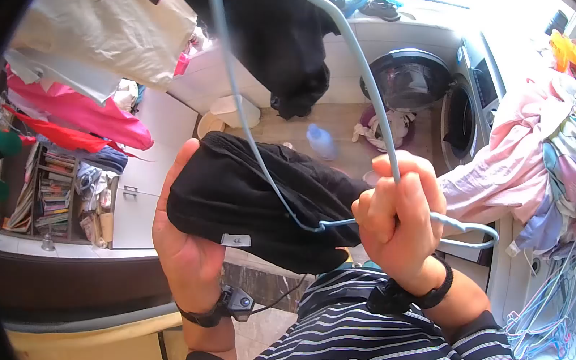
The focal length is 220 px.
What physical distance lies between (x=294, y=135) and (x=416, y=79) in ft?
3.07

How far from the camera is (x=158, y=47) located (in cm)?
42.6

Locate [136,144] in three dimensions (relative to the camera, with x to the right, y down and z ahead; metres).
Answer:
(-0.713, -0.171, 0.848)

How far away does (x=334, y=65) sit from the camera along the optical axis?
4.142 ft

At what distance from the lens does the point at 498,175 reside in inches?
14.35

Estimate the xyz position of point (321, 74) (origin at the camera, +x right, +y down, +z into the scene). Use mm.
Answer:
(76, -263, 502)

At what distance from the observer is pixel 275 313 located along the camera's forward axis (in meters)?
1.23

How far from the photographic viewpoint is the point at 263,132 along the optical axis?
1.57 m

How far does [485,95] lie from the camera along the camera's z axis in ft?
1.49

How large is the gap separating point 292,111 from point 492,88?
623 mm

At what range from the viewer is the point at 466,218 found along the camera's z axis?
1.707 ft

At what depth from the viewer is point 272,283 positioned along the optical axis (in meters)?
1.30

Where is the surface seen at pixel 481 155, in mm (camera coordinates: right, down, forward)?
(549, -81, 452)

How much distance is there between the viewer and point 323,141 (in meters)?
1.11

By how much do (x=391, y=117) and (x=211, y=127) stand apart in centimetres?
137.3
